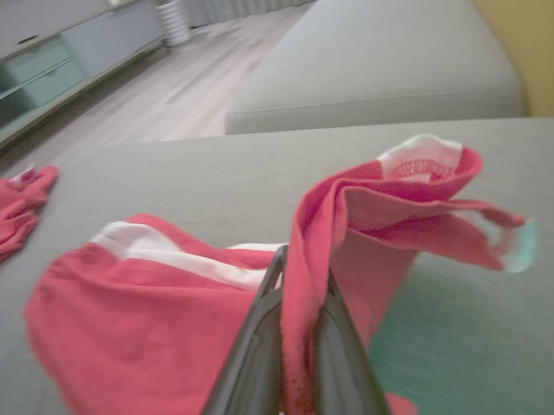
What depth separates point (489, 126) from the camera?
29.0cm

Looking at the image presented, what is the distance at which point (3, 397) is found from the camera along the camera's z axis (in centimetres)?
21.5

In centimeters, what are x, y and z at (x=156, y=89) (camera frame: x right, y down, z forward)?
(-85.8, -84.2, 213.8)

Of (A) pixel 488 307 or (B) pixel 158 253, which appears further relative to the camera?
(B) pixel 158 253

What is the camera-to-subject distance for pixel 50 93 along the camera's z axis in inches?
76.95

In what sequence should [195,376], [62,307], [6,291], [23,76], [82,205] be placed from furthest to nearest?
[23,76] > [82,205] > [6,291] > [62,307] > [195,376]

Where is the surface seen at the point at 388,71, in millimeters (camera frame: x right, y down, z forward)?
(196, -240, 503)

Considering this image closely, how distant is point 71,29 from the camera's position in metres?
2.05

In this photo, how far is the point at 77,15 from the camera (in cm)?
242.8

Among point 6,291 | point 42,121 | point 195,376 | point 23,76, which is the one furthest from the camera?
point 42,121

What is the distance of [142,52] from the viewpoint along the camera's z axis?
261.6 centimetres

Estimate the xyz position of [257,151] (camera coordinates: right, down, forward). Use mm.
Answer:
(-25, -71, 370)

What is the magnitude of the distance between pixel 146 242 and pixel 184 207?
11.0cm

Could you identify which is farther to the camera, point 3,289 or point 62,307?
point 3,289

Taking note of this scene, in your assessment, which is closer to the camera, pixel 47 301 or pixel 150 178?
pixel 47 301

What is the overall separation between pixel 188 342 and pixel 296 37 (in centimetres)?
82.1

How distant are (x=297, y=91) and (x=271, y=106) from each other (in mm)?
57

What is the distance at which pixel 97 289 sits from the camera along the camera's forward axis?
0.18 m

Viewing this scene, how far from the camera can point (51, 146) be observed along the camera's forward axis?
185.2cm

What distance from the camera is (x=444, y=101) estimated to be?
0.45m

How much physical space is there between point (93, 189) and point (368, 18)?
2.435ft

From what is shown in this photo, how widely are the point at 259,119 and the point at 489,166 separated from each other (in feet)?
1.40

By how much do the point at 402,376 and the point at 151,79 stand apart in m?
2.69
